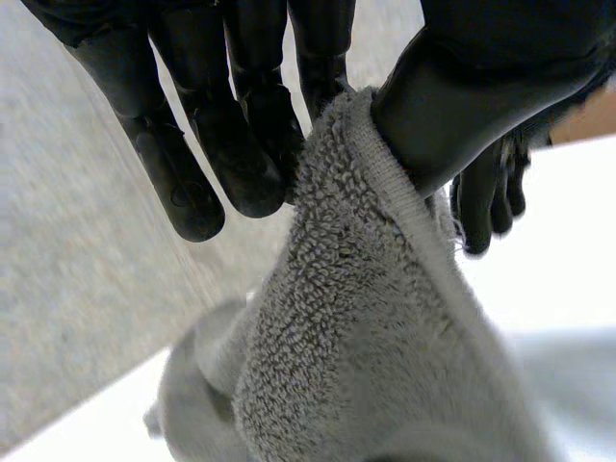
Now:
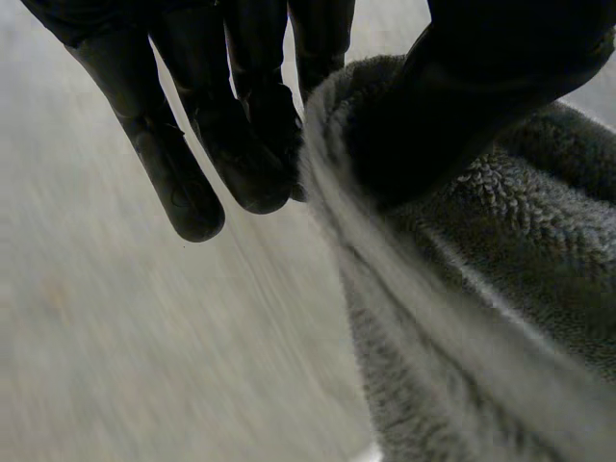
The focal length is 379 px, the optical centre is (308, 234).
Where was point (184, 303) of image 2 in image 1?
[41, 169]
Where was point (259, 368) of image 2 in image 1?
[123, 231]
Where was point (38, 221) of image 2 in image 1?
out of view
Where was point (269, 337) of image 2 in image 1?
[133, 204]
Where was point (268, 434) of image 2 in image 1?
[133, 286]
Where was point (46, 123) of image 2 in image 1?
out of view
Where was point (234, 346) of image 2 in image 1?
[97, 211]
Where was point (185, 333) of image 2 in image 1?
[44, 197]
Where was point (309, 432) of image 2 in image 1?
[173, 286]
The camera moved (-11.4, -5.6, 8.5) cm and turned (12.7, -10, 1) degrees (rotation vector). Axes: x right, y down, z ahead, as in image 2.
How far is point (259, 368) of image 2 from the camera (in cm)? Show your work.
In image 1: (123, 231)
Lens distortion: small
With the camera's turn undone = (123, 231) rotated by (-12.7, 10, -1) degrees = (197, 316)
Disparity in x = 197 − 259 = -62 px
Pixels from centre = 197 − 308 = -111 px
Depth = (focal length × move right − pixels from centre × move ahead) ÷ disparity = (379 × (-11.4) − (-111) × 8.5) ÷ (-62) = (-4320.6 − (-943.5)) ÷ (-62) = -3377.1 ÷ (-62) = 54.5 cm
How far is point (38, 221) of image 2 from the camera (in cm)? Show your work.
In image 1: out of view, so can't triangulate
Estimated depth ≈ 48.0 cm
